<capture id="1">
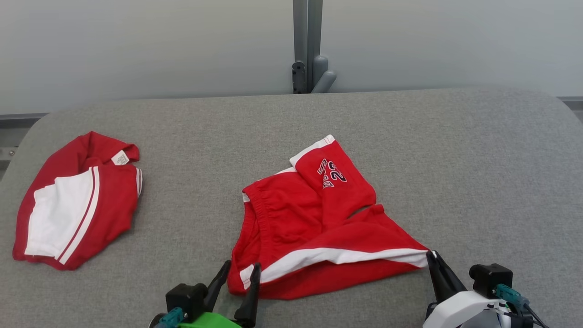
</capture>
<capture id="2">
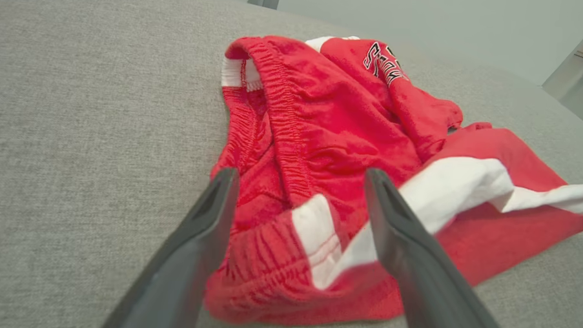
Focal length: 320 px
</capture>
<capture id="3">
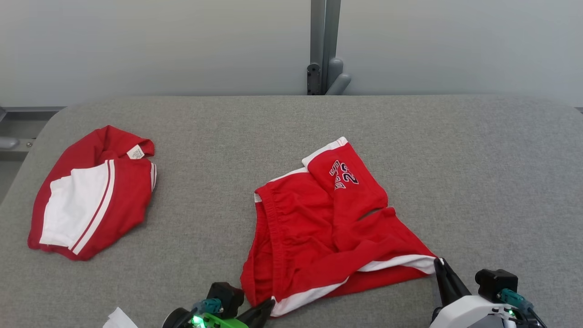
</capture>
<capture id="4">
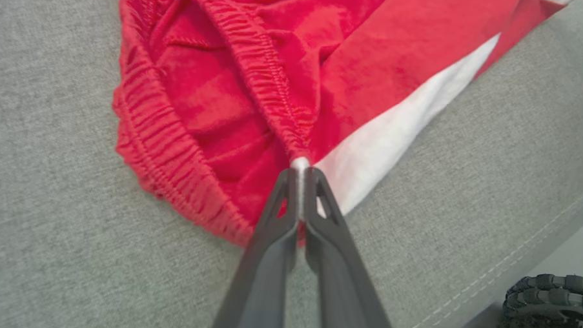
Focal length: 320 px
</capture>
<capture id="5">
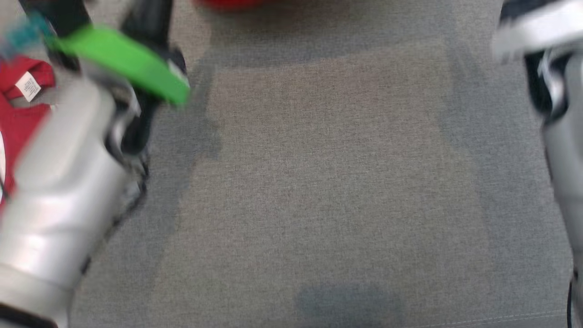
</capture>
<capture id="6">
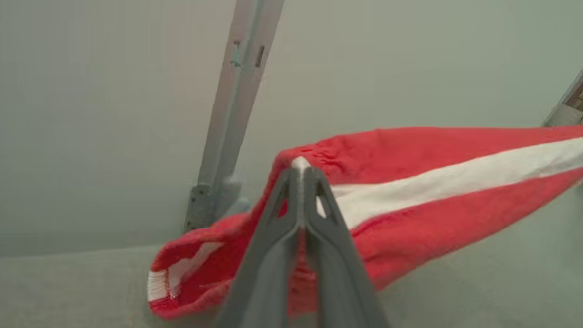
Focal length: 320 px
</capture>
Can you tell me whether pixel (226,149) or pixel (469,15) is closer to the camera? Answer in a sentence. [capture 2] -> Pixel (226,149) is the nearer one.
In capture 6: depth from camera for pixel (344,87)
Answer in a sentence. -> I'd estimate 23.3 in.
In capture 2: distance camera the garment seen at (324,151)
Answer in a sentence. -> That's 7.4 in.
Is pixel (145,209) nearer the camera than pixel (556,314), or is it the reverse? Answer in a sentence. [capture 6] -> That's pixel (556,314).
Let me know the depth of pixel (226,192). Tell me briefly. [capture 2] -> 3.6 in.
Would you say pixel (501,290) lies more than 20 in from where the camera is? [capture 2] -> No
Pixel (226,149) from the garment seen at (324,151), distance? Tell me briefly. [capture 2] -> 2.2 in
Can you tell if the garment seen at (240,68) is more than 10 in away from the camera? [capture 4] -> No
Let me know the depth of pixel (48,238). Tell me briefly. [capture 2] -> About 5.2 in.
